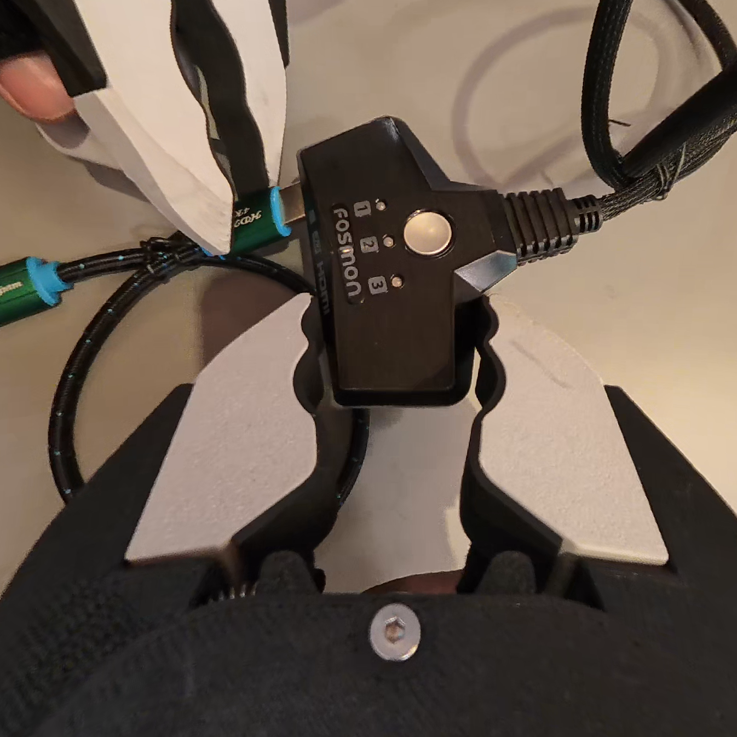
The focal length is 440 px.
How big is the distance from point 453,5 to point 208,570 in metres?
0.236

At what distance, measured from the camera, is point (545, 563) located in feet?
0.216

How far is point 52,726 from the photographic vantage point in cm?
5.0

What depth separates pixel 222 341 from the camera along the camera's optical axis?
0.180 meters

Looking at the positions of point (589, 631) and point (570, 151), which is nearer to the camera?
point (589, 631)

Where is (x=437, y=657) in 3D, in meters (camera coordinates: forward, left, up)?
(0.051, -0.008, -0.031)

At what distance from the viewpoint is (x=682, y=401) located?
0.595 ft

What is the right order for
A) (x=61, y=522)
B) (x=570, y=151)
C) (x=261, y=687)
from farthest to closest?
(x=570, y=151)
(x=61, y=522)
(x=261, y=687)

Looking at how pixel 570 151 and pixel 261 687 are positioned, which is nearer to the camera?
pixel 261 687

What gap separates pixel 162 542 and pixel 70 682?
17mm

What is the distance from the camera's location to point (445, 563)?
17.9 centimetres

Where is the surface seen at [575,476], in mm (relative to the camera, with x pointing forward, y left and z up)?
(71, -34, -17)

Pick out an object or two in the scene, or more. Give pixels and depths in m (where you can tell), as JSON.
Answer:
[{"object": "short braided cable", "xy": [72, 381]}, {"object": "green plug", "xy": [257, 225], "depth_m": 0.146}, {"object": "beige table", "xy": [675, 370], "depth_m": 0.181}]

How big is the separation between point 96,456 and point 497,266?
161 mm

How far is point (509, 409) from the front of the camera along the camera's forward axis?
8.4 cm

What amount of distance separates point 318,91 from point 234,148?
0.062 m

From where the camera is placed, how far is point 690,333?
182mm

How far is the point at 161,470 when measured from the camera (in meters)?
0.079
